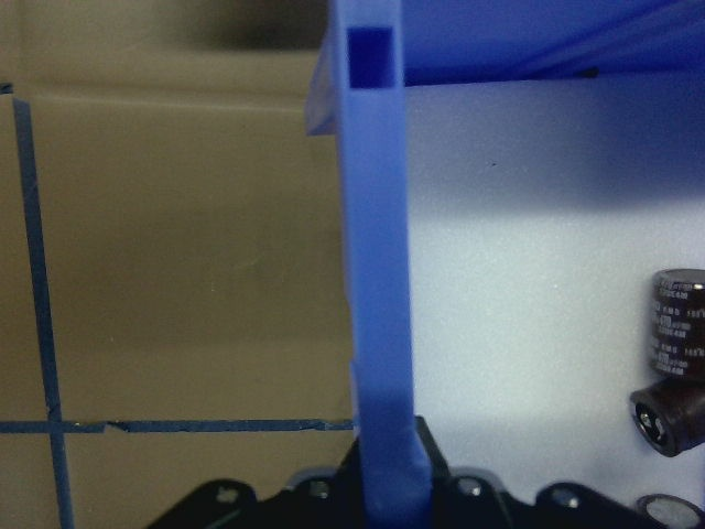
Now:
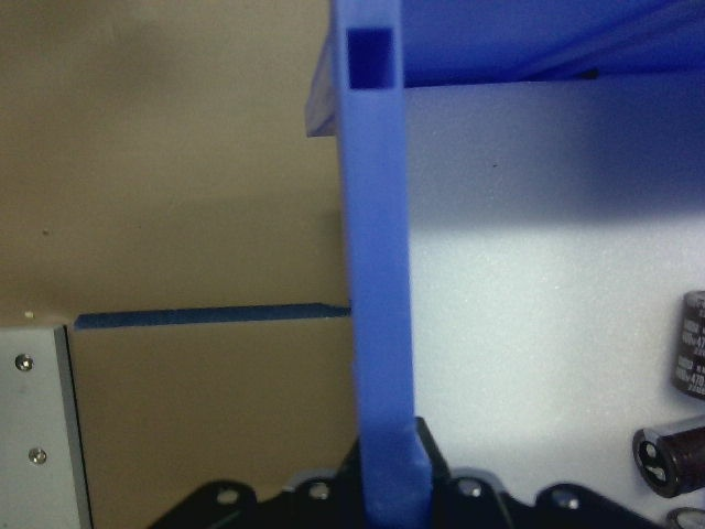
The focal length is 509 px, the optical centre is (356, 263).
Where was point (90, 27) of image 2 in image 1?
out of view
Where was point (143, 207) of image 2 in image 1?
out of view
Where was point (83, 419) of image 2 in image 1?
out of view
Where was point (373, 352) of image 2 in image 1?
moved
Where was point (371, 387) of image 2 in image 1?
moved
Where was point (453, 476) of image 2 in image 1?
on the gripper
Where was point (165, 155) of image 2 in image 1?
out of view
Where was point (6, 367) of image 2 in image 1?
out of view
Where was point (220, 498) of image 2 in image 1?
on the gripper
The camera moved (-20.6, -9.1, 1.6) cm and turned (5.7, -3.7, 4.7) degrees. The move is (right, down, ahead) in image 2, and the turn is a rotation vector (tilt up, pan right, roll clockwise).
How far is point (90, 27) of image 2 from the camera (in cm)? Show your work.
Match in image 1: out of view, so can't triangulate
Depth ~ 29.3 cm
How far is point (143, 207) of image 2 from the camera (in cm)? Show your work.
Match in image 1: out of view, so can't triangulate
Depth ~ 30.8 cm
